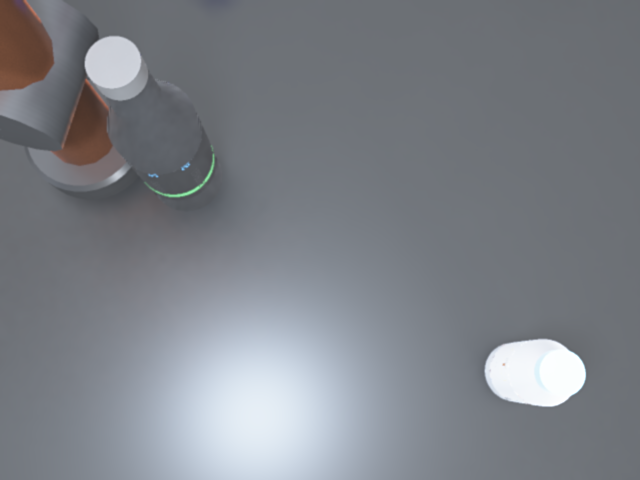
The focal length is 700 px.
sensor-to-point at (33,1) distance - 16.8 inches
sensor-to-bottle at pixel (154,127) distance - 17.0 inches
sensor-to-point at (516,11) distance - 25.0 inches
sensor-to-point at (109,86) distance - 14.7 inches
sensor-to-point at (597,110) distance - 24.4 inches
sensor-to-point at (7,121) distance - 16.8 inches
